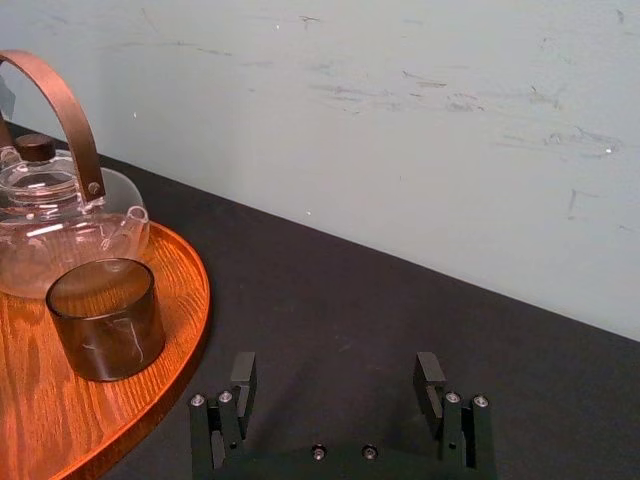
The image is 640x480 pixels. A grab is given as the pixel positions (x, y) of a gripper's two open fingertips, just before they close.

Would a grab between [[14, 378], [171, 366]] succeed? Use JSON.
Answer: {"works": false, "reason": "slips"}

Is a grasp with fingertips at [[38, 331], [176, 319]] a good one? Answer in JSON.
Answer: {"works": true}

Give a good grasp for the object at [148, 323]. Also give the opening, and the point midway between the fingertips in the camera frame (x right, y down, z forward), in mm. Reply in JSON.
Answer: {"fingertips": [[38, 340], [173, 301]], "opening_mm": 87, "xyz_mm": [-149, 52, 277]}

